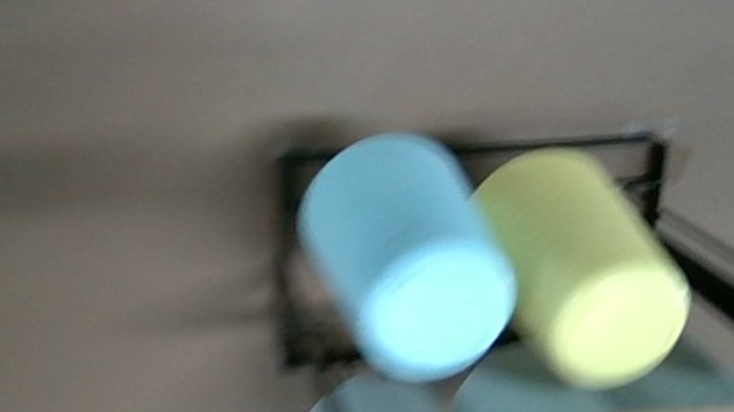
Q: Jaw opening for the light blue cup at x=416, y=270?
A: Looks like 6.6 cm.
Q: Estimate the actual length of the light blue cup at x=416, y=270.
A: My estimate is 10.3 cm.
Q: Estimate the camera's range to the light blue cup at x=416, y=270.
A: The depth is 28.5 cm.
